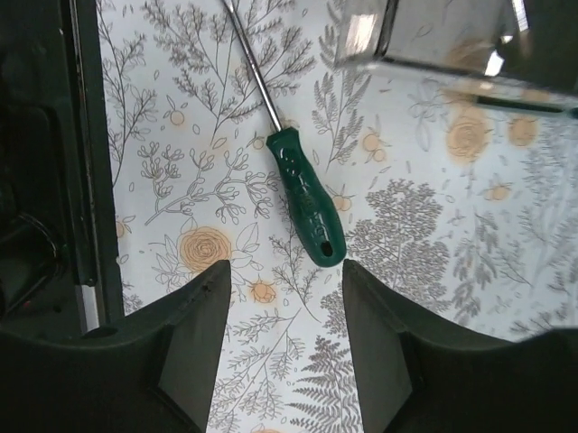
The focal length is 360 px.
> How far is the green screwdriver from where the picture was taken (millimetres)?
roughly 230mm
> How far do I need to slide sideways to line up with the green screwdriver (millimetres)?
right: 17mm
